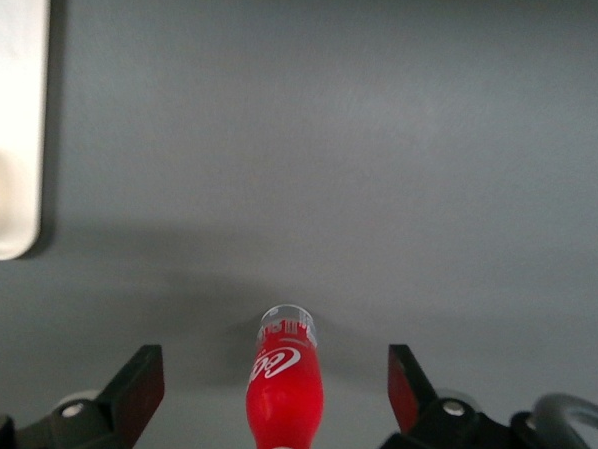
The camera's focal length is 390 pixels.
Input: What's the camera depth reading for the bottle, in mm? Leave out the unit.
Output: 223
Input: At what distance from the camera does the spot at (325, 153) appear, in mm? Leave out the unit.
Output: 320
